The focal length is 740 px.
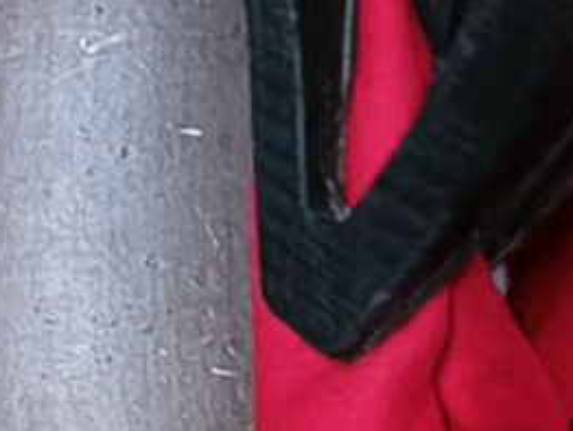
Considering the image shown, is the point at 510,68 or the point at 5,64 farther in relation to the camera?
the point at 5,64

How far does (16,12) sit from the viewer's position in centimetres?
11.9

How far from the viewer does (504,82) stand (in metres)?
0.06

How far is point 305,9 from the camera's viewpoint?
0.255 ft

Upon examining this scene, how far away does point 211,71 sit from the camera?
116 millimetres

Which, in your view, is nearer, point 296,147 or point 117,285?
point 296,147

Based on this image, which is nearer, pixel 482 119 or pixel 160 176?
pixel 482 119

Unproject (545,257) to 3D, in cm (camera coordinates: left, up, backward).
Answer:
(-3.6, -0.6, -10.1)

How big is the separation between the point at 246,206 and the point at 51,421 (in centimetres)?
4.4

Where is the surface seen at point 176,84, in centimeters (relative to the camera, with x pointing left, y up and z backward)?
(1.8, 2.0, -11.6)

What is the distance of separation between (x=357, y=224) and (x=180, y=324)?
0.04m

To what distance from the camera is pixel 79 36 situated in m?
0.12

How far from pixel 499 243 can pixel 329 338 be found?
0.074ft

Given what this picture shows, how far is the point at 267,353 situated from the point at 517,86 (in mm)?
48

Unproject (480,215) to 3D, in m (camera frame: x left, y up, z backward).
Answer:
(-0.019, 0.000, -0.070)

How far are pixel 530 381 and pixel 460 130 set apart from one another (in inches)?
1.49

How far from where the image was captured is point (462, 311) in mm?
84

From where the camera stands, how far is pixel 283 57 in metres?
0.08

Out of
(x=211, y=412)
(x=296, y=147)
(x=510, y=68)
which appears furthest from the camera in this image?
(x=211, y=412)

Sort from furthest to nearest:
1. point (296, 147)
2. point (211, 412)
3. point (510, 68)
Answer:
point (211, 412)
point (296, 147)
point (510, 68)

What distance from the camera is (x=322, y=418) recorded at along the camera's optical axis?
0.08 meters

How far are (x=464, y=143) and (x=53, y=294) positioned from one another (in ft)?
0.23

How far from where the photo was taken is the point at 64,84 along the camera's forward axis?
0.12 meters
